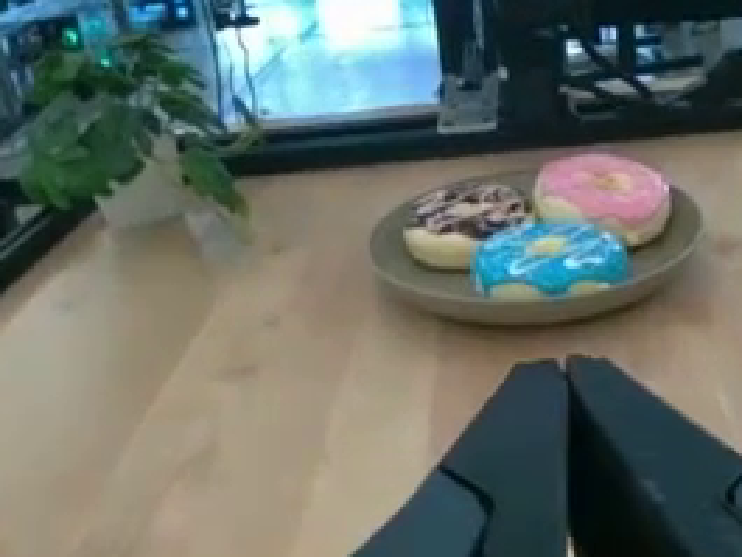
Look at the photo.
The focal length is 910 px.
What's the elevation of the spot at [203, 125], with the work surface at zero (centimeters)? 5.5 cm
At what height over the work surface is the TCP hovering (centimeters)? 17.3 cm
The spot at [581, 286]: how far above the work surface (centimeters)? 1.7 cm
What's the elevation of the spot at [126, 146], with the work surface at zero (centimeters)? 6.1 cm
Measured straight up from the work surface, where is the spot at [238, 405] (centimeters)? 0.0 cm
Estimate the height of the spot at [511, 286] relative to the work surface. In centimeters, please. 1.9 cm
